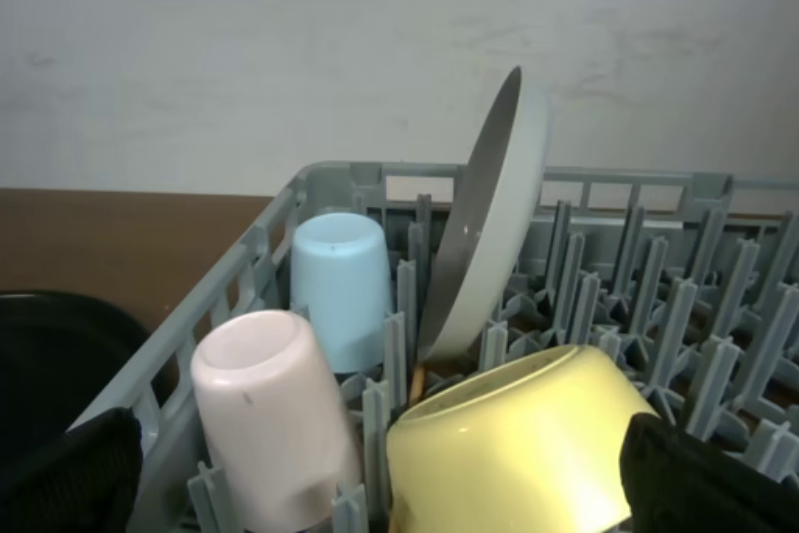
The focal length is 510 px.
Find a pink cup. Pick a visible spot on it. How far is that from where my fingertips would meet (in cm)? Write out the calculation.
Where the fingertips would meet: at (377, 436), depth ≈ 9.5 cm
Pink cup: at (274, 415), depth ≈ 21.3 cm
Forward = object depth - fingertip depth = 21.3 - 9.5 = 11.8 cm
Right of the fingertips ≈ -4.4 cm
Down from the fingertips ≈ 3.5 cm
Straight-line distance = √(forward² + right² + down²) = √(11.8² + (-4.4)² + 3.5²) = 13.1 cm
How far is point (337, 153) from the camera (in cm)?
61.6
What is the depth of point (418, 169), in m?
0.45
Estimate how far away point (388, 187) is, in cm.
48.5
